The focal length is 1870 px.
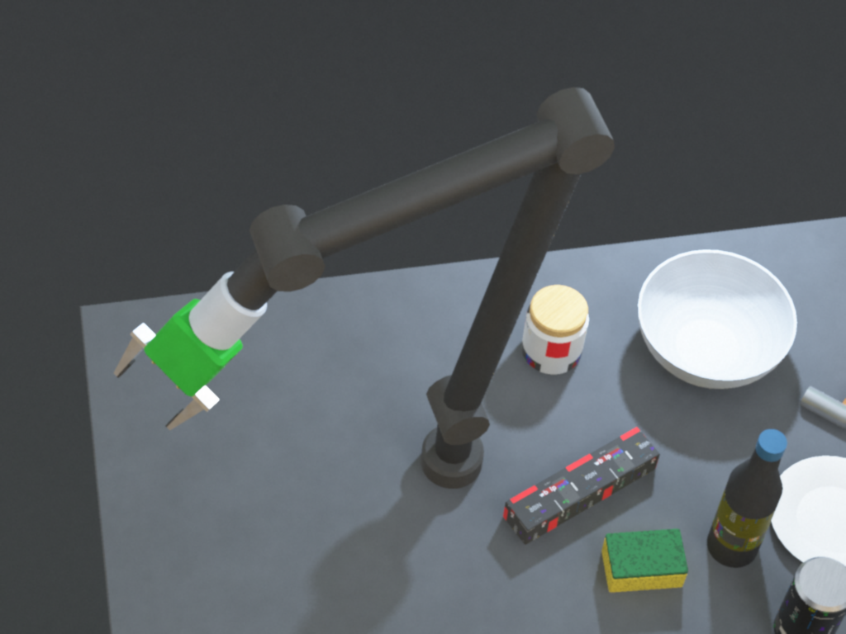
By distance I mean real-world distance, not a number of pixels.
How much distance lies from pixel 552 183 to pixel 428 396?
1.342ft

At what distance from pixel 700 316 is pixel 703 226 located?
1239 mm

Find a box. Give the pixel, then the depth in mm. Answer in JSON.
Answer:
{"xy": [581, 485], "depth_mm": 2148}

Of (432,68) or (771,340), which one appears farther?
(432,68)

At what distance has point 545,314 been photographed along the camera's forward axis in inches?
87.07

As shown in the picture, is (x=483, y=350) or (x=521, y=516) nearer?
(x=483, y=350)

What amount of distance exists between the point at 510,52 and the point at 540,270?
4.884 ft

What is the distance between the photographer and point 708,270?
2.323 m

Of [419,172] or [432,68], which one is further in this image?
[432,68]

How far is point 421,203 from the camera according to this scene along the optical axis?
1.721 metres

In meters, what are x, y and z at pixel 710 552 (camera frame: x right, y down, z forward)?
(0.330, 0.271, 2.145)

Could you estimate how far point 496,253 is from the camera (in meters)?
3.483

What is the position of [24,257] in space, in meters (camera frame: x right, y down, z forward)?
(-0.732, -0.110, 3.425)

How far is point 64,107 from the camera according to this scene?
3.635m

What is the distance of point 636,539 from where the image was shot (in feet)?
6.914

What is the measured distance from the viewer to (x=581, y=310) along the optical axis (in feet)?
7.275

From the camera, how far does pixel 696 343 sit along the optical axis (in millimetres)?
2309

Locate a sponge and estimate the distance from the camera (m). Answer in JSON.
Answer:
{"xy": [644, 560], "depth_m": 2.093}

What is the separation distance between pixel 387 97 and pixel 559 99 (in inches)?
77.84
